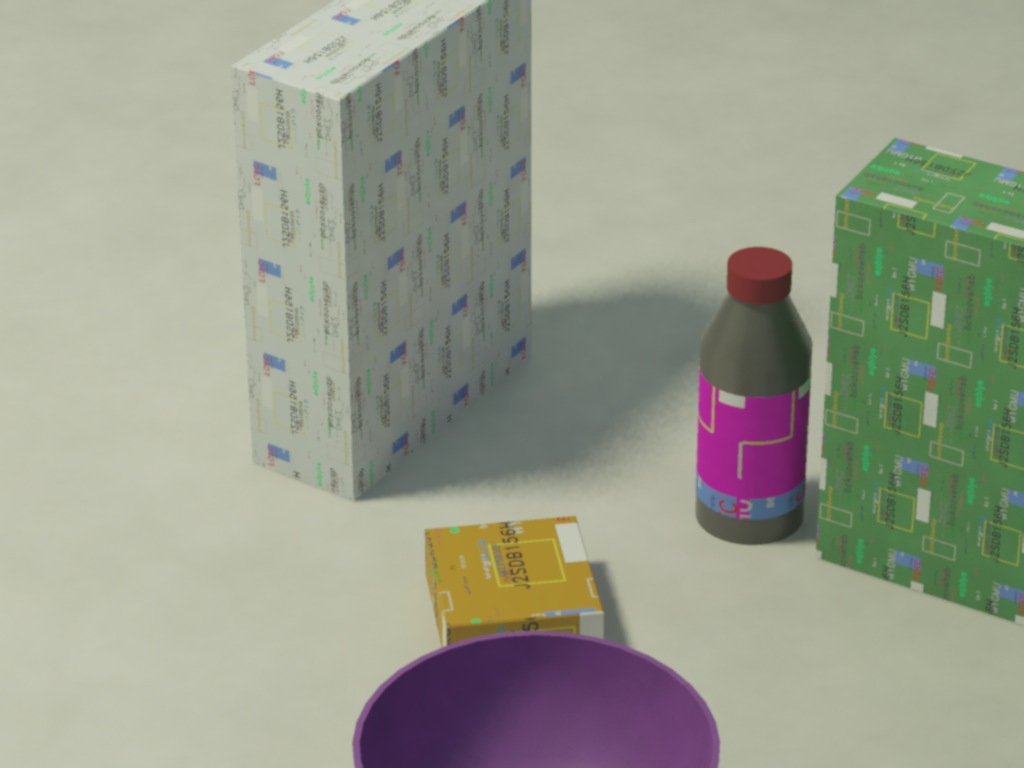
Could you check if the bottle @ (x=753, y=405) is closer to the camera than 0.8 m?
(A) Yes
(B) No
(B) No

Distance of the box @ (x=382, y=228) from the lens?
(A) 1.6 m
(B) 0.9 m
(A) 1.6 m

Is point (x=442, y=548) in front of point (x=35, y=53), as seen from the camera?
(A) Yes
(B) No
(A) Yes

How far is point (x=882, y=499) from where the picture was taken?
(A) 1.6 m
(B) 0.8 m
(A) 1.6 m

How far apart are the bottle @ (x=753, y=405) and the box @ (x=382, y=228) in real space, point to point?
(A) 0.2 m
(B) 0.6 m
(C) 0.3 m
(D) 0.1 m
(A) 0.2 m

